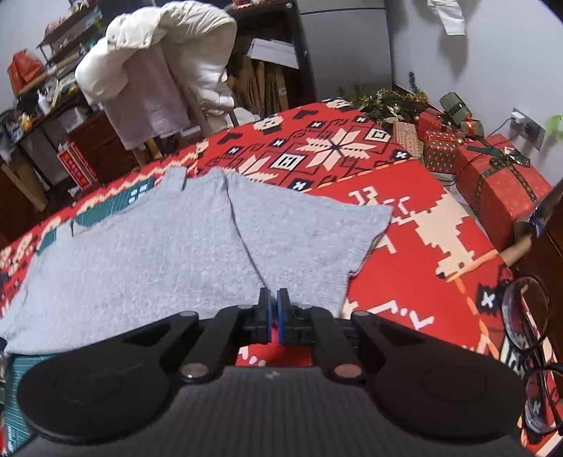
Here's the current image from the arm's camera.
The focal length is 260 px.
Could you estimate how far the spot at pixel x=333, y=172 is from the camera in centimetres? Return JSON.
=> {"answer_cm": 28.1}
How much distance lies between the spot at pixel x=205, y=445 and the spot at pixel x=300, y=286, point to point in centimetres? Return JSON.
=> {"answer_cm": 16.3}
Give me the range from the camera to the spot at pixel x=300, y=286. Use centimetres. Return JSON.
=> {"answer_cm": 19.3}
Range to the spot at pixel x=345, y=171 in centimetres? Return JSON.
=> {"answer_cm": 27.8}
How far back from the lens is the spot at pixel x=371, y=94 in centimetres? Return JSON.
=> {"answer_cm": 121.1}
